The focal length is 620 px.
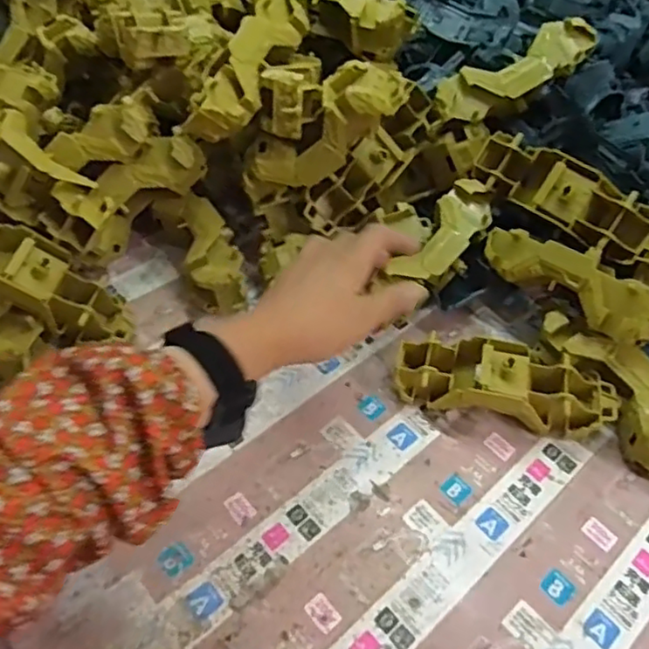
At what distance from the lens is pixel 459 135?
58.8 centimetres

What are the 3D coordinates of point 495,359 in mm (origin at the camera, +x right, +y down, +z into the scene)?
(140, 28, 498)

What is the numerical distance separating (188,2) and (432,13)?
0.850 ft

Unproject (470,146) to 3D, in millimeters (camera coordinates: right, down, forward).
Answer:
(141, -172, 581)

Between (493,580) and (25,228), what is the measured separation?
46.2 cm

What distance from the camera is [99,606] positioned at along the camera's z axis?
0.426m

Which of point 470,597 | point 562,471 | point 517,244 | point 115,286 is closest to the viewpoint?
point 470,597

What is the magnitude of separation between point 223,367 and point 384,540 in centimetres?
18.3

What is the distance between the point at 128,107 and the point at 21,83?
11.6 cm

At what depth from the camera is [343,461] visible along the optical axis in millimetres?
494

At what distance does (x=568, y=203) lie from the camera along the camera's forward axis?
0.531 metres

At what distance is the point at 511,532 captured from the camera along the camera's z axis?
0.461 meters

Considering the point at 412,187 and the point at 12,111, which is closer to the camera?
the point at 12,111

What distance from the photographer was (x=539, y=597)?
43.4 centimetres

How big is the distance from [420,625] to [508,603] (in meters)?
0.065

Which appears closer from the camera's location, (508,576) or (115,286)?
(508,576)

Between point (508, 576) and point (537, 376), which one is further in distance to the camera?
point (537, 376)

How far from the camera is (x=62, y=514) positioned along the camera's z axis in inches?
12.13

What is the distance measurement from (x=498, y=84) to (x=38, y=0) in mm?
499

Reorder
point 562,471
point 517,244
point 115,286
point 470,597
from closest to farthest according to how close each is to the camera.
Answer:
1. point 470,597
2. point 562,471
3. point 517,244
4. point 115,286

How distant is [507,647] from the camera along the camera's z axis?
0.413m

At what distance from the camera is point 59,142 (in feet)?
1.781

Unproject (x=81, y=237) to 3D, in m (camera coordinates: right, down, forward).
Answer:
(-0.206, -0.075, 0.532)
